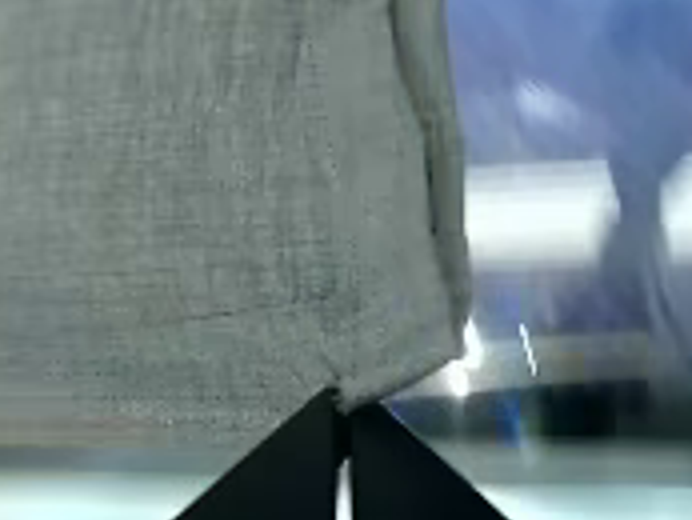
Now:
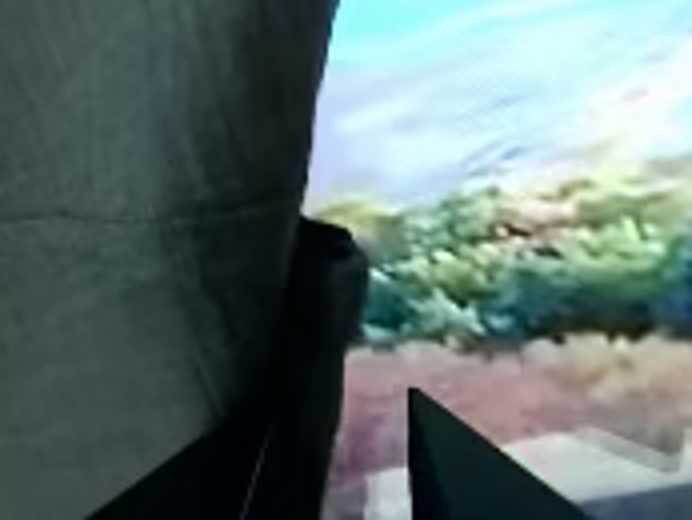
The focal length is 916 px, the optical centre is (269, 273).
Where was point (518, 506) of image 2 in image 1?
on the gripper
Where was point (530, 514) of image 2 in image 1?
on the gripper
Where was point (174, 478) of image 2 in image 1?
on the gripper
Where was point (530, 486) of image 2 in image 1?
on the gripper
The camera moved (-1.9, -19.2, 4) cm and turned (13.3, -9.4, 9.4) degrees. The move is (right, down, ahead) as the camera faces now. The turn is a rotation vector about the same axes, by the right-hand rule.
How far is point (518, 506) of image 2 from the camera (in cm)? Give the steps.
Same point in image 1: it moves with the camera, so can't triangulate
Depth: about 11.6 cm
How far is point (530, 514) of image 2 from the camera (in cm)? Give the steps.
Same point in image 1: it moves with the camera, so can't triangulate
Depth: about 11.4 cm
